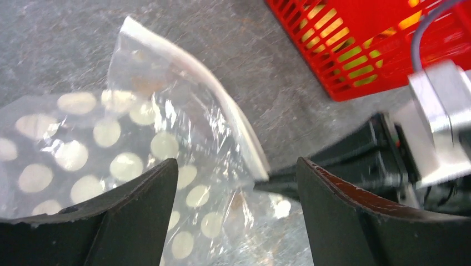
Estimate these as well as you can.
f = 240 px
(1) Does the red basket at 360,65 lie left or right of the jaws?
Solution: right
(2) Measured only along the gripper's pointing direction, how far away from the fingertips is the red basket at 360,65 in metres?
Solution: 0.194
